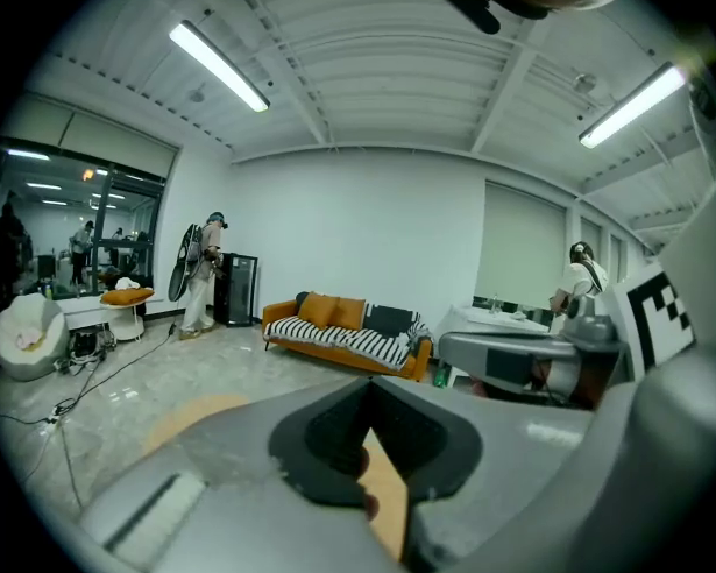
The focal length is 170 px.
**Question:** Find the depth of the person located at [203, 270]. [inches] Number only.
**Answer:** 63.9

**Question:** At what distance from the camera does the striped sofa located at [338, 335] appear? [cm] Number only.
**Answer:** 157.5

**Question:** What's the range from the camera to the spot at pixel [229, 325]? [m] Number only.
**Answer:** 2.103

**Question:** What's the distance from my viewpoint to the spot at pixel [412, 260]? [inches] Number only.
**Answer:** 73.9

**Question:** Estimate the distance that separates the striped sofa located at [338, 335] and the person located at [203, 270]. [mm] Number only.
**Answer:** 1683

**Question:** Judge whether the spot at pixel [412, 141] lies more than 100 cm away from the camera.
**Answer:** Yes.

